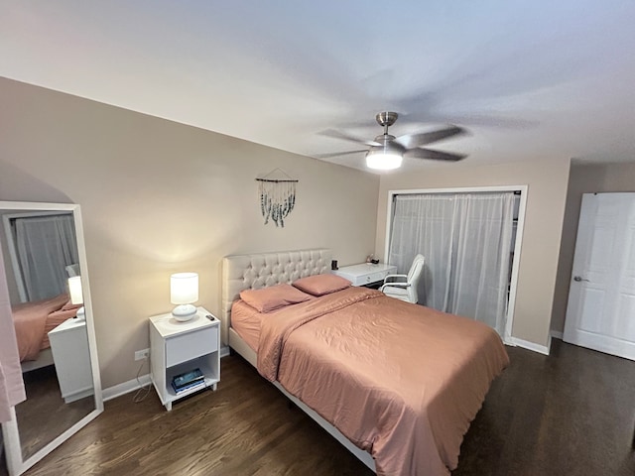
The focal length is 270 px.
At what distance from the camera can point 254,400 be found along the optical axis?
237 centimetres

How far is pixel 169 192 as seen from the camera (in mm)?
2486

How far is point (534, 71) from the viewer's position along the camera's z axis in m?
1.40

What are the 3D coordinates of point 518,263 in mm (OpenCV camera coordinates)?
(2671, 336, 3527)

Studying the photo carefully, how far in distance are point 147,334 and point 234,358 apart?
0.96 metres

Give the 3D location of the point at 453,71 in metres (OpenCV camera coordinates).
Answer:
(0.74, -0.90, 1.43)

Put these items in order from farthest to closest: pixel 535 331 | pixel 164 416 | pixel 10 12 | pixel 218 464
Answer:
1. pixel 535 331
2. pixel 164 416
3. pixel 218 464
4. pixel 10 12

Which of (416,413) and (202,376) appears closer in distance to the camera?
(416,413)

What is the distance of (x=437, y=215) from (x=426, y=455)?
3.50m

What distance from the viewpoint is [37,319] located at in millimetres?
1779

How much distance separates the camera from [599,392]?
2643 mm

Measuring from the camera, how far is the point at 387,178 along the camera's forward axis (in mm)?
4859

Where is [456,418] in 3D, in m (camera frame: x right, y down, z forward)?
(0.85, 1.10, 1.61)

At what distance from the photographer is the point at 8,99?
1748 millimetres

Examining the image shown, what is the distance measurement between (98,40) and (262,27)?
32.5 inches

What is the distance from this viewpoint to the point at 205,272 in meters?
2.82

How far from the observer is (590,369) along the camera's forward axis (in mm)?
3055

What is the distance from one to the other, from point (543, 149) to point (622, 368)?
275 centimetres

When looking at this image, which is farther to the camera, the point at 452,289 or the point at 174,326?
the point at 452,289

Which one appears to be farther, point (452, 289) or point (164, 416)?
point (452, 289)

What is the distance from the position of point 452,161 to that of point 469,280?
177cm

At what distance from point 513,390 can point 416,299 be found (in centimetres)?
148

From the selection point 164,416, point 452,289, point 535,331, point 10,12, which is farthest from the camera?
point 452,289
